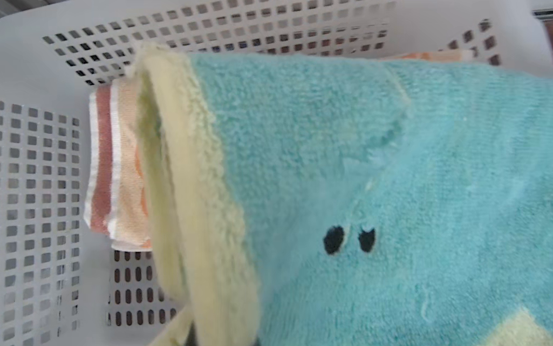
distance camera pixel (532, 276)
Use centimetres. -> 15 centimetres.
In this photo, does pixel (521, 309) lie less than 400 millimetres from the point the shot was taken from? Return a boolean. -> True
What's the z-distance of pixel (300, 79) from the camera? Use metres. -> 0.11 metres.
